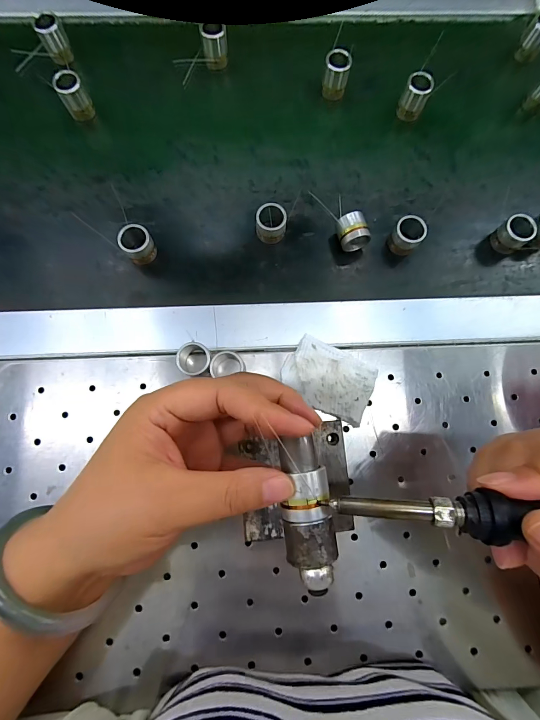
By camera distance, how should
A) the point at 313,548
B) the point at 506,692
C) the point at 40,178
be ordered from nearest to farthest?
the point at 313,548, the point at 506,692, the point at 40,178

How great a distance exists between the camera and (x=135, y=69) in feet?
1.09

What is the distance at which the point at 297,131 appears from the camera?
32.5 centimetres

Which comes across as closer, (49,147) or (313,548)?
(313,548)

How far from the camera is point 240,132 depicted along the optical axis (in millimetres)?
322

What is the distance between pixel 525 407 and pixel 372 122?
294 mm

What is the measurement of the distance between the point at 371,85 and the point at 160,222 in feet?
0.81

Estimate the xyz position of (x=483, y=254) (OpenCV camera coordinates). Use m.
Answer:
(0.190, -0.094, 0.302)

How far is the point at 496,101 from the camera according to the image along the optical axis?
13.53 inches

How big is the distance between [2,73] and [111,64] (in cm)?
10.2

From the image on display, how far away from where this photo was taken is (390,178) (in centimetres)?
31.4

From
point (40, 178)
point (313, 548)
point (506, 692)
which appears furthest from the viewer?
point (40, 178)

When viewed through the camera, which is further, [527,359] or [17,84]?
[17,84]

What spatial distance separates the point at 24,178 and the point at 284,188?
243 millimetres

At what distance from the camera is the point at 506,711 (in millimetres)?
221

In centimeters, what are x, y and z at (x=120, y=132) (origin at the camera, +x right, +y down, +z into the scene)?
(-14.3, -21.9, 32.5)

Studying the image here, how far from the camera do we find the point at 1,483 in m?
0.26

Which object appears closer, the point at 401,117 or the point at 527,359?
the point at 527,359

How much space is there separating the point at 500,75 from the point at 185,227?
363mm

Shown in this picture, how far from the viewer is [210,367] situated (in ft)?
0.82

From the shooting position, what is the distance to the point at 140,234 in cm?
27.6

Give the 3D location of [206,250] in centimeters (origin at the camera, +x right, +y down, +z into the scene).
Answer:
(-5.6, -9.7, 30.0)

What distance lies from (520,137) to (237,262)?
31.0cm
